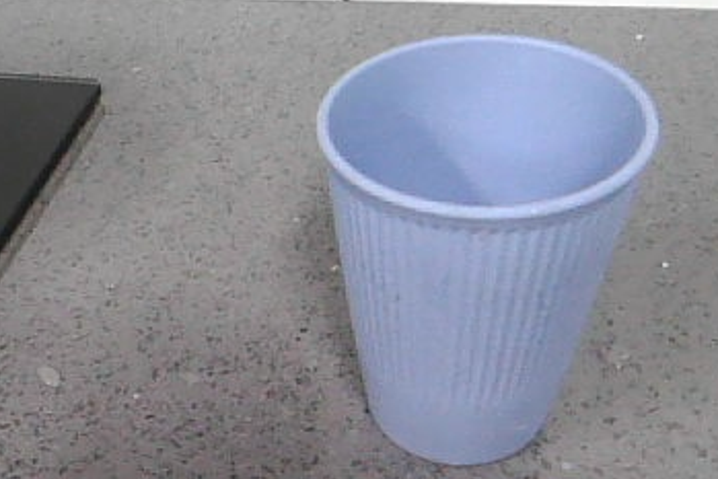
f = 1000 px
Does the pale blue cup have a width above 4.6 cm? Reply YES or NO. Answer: YES.
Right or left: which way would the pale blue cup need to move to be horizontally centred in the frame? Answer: Left.
